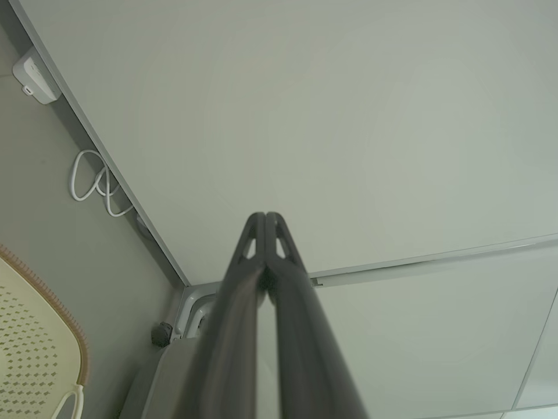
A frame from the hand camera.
### distance camera the spot at pixel <157, 98>
Reply in plain English.
The spot at pixel <157, 98> has a depth from the camera of 596 millimeters.

### Checking: how far is the spot at pixel <392, 393> from my camera right now? Reply in plain English.
The spot at pixel <392, 393> lies at roughly 1374 millimeters from the camera.

### Tell me how far into the scene the spot at pixel <39, 347> sits, measured from the camera. Reply in plain English.
The estimated depth of the spot at pixel <39, 347> from the camera is 426 millimeters.

### How far does the spot at pixel <372, 306> lie from the point of view of this shot? Reply in plain English.
The depth of the spot at pixel <372, 306> is 996 millimeters.

### What distance is the spot at pixel <63, 244> from the camera at? Reply in plain English.
The camera is separated from the spot at pixel <63, 244> by 598 millimeters.

### What's the length of the vector from the spot at pixel <392, 393> to the spot at pixel <39, 347>? Reply in plain English.
The straight-line distance between the spot at pixel <392, 393> and the spot at pixel <39, 347> is 1480 millimeters.

